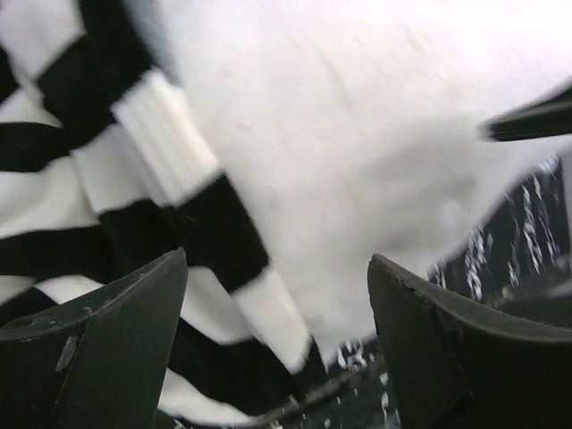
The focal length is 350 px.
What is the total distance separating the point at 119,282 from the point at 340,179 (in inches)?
5.82

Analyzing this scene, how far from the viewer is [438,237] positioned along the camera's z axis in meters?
0.253

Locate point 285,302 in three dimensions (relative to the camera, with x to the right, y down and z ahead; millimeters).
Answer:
(4, 56, 228)

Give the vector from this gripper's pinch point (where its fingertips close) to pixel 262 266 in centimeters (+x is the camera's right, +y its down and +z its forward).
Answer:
(-0.9, 1.2, 7.0)

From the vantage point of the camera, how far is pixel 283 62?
0.672 ft

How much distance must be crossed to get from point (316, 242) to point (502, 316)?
0.149 meters

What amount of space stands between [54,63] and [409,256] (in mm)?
277

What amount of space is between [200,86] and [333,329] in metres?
0.186

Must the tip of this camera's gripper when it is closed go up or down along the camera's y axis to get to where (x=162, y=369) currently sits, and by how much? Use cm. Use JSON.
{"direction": "down", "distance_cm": 3.4}

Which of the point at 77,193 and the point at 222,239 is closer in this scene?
the point at 222,239

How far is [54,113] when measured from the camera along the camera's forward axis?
0.829ft

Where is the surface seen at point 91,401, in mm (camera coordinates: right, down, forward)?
(-42, 41, 77)

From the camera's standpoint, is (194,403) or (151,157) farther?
(194,403)

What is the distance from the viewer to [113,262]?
0.876 ft

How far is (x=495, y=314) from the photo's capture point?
81mm

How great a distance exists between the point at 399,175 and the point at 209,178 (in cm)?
12.1

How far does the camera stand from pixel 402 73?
0.216 metres

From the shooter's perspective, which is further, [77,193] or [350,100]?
[77,193]

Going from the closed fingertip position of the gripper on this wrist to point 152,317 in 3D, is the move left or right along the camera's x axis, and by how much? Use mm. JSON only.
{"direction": "left", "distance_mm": 39}

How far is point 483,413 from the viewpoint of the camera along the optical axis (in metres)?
0.066

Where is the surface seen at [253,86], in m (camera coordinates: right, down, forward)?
(-0.015, -0.076, 0.205)

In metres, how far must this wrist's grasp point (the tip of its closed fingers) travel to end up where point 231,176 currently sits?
0.080

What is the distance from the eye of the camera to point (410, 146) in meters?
0.222

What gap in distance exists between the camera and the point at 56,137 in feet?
0.835

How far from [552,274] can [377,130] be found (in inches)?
24.18
